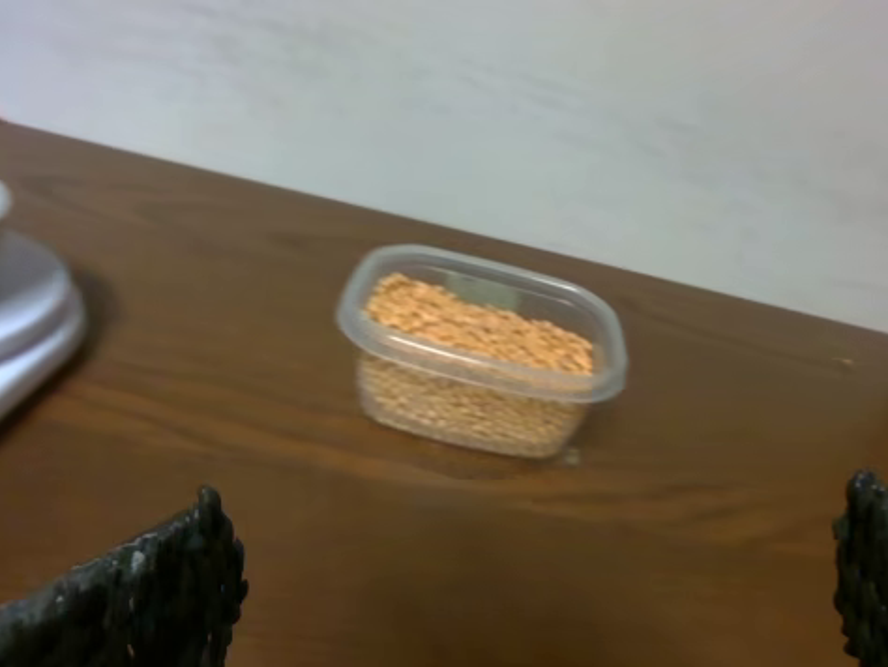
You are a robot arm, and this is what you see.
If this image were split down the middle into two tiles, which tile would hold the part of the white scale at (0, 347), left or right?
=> Left
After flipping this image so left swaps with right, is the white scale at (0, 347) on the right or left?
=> Right
